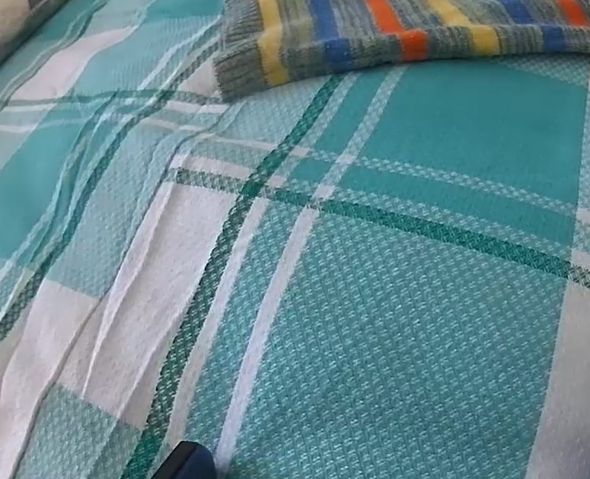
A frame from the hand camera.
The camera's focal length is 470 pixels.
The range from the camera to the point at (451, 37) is 170 mm.
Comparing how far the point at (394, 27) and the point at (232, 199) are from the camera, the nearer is the point at (232, 199).
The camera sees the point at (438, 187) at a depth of 135 mm.
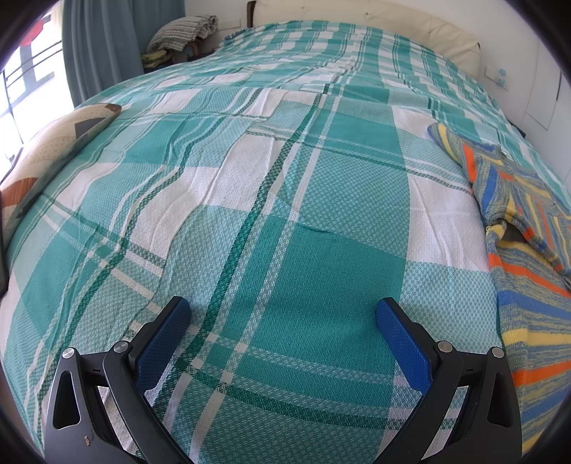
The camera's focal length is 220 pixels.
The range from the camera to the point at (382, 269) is 100 mm.
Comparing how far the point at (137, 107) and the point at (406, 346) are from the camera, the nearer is the point at (406, 346).
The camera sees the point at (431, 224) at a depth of 118 mm.
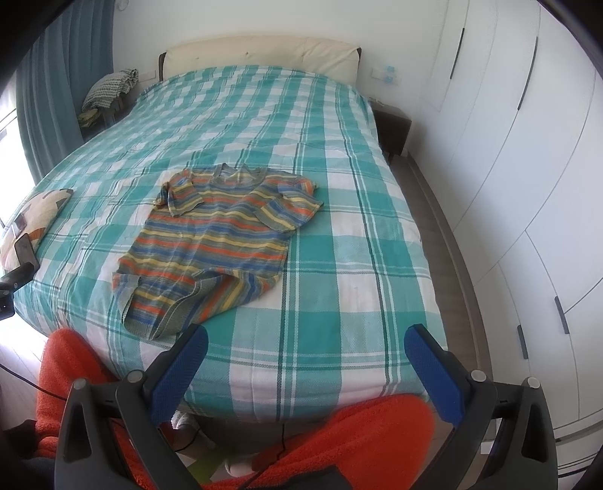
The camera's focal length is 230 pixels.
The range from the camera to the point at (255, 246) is 460 mm.
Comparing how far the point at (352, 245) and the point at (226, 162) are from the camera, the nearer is the point at (352, 245).
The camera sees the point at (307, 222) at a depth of 516 mm.
